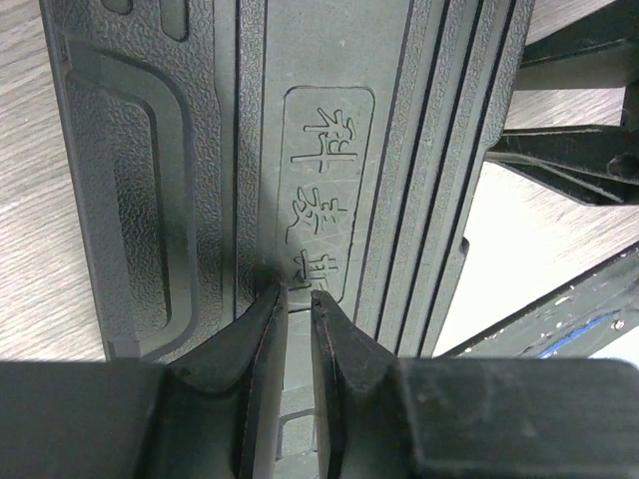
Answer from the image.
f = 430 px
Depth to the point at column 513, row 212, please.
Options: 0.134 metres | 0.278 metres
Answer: 0.278 metres
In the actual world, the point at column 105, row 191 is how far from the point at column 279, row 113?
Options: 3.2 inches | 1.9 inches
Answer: 1.9 inches
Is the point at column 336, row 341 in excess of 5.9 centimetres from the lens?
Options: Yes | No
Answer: Yes
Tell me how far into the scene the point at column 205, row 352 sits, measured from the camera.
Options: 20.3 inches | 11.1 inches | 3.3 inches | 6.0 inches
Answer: 3.3 inches
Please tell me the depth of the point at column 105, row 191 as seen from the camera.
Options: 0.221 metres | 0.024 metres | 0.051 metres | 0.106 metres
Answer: 0.106 metres
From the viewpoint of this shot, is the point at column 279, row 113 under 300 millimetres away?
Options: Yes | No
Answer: Yes
